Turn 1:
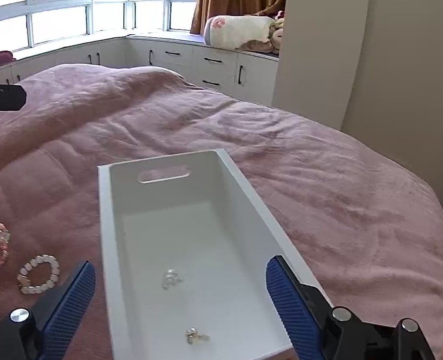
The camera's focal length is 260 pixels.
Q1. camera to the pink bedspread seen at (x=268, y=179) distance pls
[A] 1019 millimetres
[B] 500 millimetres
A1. B

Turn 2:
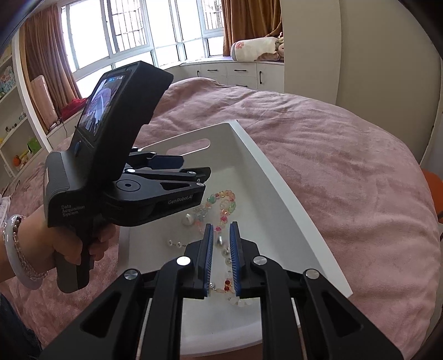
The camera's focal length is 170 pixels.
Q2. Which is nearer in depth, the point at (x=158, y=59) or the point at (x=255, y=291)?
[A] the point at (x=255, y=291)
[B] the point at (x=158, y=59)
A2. A

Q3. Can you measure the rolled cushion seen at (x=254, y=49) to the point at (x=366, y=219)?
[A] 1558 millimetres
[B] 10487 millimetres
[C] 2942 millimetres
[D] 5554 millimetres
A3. A

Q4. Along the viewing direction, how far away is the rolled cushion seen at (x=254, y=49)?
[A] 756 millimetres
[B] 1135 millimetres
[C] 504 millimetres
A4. B

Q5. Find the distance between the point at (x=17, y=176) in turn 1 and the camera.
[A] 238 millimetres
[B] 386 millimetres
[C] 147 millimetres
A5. B

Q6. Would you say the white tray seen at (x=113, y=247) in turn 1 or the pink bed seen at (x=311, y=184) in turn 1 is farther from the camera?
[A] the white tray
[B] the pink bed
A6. B

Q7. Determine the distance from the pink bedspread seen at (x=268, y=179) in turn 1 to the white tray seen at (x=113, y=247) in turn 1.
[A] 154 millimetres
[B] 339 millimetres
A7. B

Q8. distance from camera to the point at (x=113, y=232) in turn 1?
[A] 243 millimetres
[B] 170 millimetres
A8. A

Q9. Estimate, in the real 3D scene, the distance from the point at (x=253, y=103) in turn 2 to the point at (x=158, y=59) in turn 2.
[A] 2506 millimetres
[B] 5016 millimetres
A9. A

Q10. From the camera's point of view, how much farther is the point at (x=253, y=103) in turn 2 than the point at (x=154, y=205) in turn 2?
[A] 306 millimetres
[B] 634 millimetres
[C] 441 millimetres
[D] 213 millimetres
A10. C

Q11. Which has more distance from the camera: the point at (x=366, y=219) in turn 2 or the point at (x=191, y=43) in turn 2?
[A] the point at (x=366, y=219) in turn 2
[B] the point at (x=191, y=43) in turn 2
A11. B

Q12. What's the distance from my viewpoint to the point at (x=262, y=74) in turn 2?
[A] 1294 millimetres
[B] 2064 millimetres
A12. A

